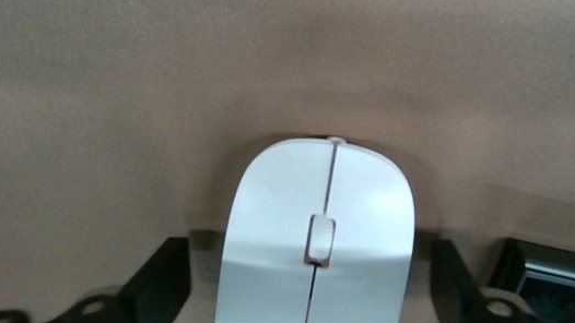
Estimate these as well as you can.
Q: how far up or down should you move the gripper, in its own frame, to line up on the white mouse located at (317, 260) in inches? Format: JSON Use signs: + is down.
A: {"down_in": -0.9}
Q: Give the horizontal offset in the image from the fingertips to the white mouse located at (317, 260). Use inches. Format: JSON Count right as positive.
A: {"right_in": 0.2}
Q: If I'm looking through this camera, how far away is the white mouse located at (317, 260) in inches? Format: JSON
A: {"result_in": 4.7}
